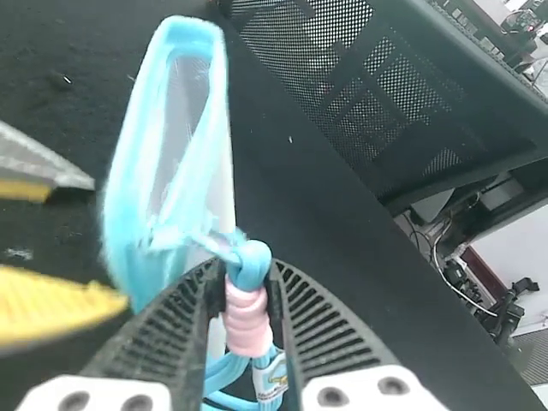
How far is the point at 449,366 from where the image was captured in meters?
0.40

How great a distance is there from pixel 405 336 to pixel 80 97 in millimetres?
385

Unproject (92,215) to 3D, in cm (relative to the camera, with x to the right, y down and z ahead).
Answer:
(-13.7, 1.1, 30.3)

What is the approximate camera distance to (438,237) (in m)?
1.50

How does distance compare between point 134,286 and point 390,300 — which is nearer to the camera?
point 134,286

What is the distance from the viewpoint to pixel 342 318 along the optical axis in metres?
0.10

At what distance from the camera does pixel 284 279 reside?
118mm

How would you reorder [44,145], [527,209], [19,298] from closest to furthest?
1. [19,298]
2. [44,145]
3. [527,209]

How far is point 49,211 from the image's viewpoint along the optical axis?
289 mm

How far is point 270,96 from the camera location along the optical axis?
48.7 centimetres

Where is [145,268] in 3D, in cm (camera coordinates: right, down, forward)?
(-4.1, 2.2, 12.8)

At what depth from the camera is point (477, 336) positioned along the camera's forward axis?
437 mm

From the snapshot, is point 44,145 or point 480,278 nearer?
point 44,145

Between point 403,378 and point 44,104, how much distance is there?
0.36 m

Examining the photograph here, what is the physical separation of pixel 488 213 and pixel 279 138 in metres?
1.31

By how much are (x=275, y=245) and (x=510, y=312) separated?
1.37 m

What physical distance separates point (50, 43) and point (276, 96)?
0.25 metres

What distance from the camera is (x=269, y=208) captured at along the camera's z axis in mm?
393

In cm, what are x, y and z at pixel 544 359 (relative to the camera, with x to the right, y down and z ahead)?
(81.4, 46.8, 114.1)

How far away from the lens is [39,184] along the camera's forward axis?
130 millimetres

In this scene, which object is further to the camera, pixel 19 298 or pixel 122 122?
pixel 122 122

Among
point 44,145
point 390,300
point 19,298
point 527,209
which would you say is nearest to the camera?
point 19,298

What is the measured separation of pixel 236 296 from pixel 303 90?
0.44 metres
